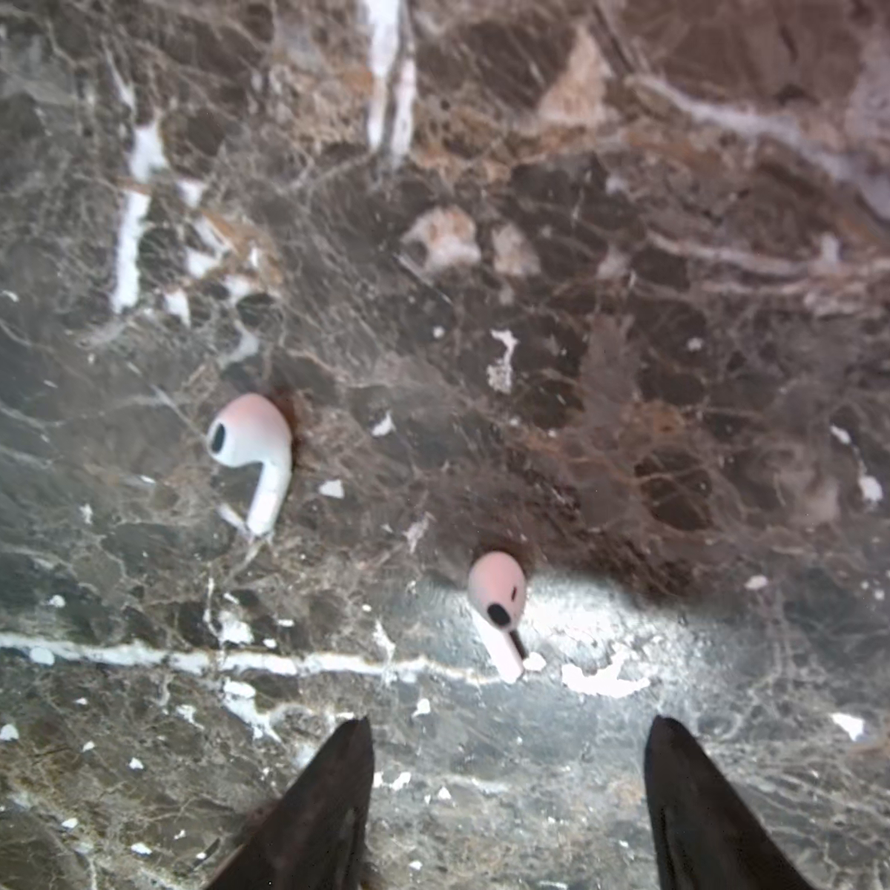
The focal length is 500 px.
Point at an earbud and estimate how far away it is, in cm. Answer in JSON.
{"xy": [246, 437], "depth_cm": 10.6}
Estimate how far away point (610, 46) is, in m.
0.090
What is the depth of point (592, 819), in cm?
13.5
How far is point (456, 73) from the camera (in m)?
0.095
